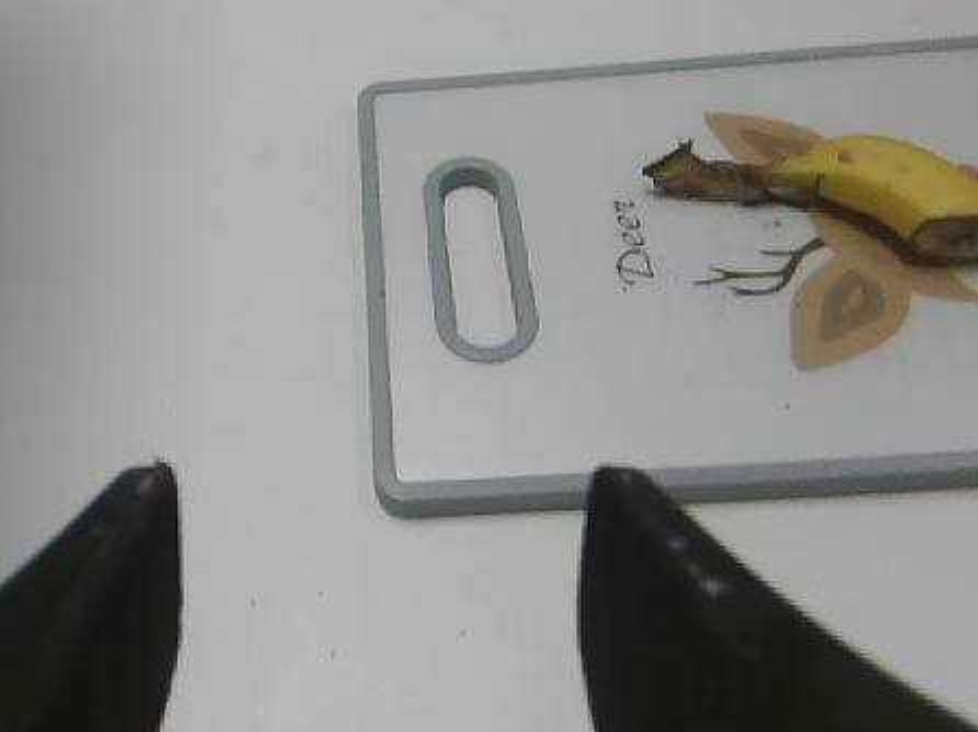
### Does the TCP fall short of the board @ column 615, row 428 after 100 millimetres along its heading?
Yes.

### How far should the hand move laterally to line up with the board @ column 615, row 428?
The lateral move that lines the hand up with the board @ column 615, row 428 is 8.9 centimetres to the right.

